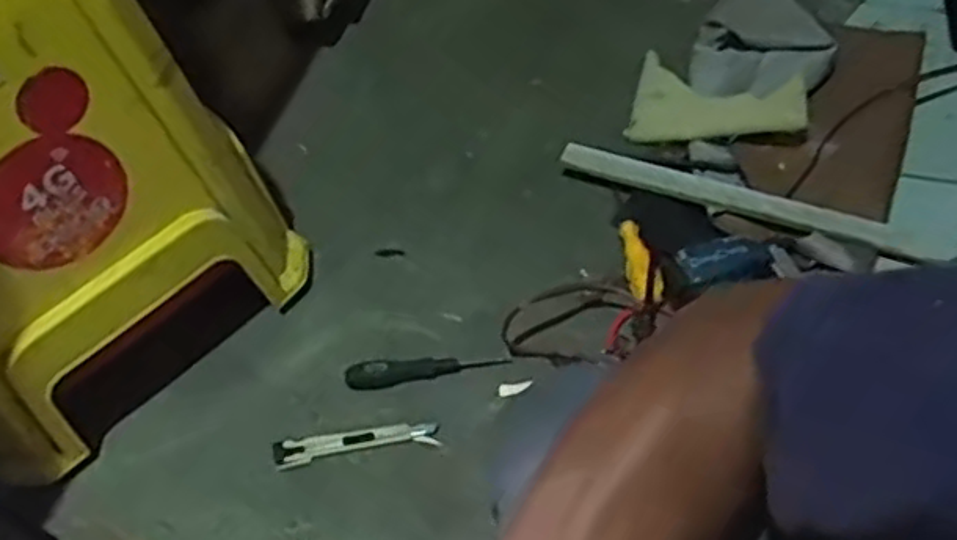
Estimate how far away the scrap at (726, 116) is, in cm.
108.0
